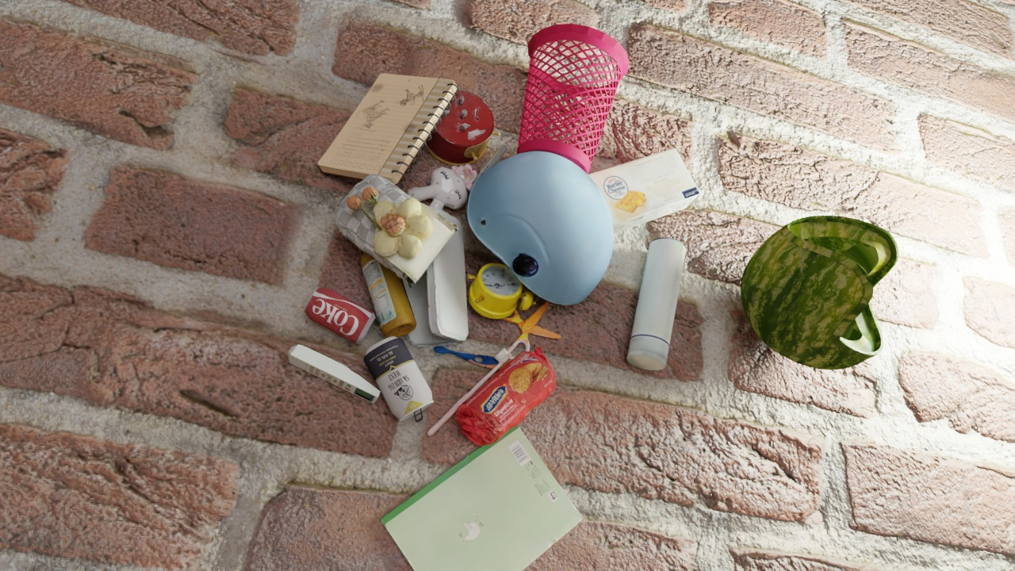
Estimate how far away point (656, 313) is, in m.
1.214
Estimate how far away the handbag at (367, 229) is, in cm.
106.4
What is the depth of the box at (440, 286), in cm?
115.9
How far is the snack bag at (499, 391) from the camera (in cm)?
110.7
